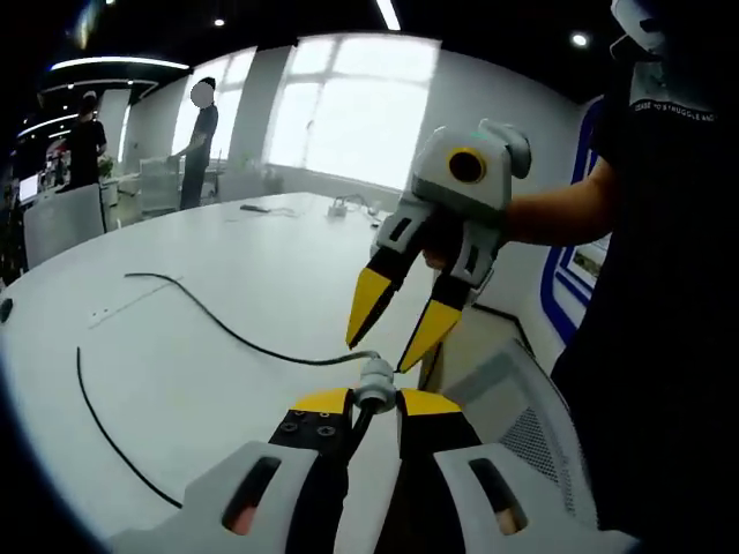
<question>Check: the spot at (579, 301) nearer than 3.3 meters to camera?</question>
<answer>yep</answer>
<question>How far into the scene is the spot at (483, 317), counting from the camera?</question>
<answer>around 2.38 meters</answer>
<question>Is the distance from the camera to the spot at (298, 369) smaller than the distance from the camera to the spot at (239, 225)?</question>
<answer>yep</answer>
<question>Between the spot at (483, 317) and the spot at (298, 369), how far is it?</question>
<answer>around 2.41 meters</answer>
